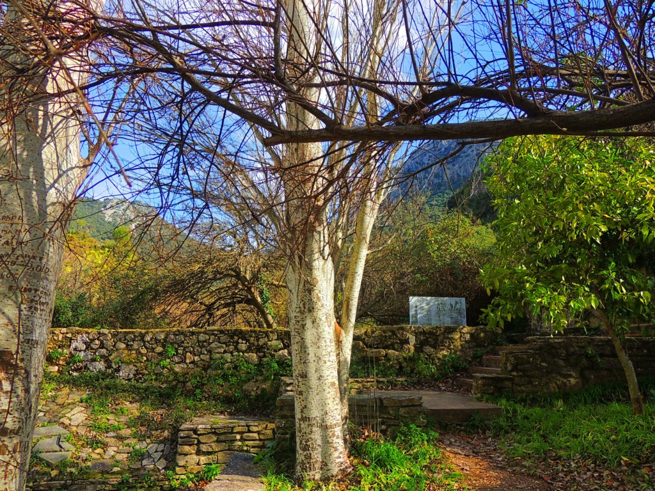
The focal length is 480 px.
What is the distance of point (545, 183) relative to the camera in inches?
227

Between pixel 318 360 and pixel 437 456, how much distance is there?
1.91 m

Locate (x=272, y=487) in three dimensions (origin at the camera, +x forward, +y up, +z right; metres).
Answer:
(4.85, -2.46, -0.56)

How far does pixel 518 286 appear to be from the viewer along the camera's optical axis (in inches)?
235

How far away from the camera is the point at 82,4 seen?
212 centimetres

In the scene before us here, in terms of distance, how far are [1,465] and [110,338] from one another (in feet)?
20.5

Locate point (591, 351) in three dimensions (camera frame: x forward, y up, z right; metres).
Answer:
(7.54, -1.68, 4.19)

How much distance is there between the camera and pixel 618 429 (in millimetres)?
5461

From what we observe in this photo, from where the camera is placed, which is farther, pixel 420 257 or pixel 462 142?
pixel 420 257

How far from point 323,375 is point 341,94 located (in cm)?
272

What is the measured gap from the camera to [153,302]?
10.4 meters

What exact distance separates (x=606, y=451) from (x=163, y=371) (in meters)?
6.81

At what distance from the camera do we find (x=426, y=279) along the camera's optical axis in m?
11.6

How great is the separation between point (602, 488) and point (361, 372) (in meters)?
4.63

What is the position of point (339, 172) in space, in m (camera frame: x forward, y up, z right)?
(2.73, 0.42, 0.07)

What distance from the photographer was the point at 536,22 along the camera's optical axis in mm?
3043

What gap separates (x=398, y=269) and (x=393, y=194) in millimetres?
2446

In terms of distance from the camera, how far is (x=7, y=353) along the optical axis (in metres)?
2.86

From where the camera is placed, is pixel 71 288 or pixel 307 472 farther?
pixel 71 288

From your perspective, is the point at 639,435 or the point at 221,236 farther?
the point at 221,236

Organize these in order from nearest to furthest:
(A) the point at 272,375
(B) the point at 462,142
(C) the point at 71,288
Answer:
(B) the point at 462,142, (A) the point at 272,375, (C) the point at 71,288

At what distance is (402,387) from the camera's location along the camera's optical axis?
8.59m

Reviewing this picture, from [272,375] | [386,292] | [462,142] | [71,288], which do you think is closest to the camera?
[462,142]
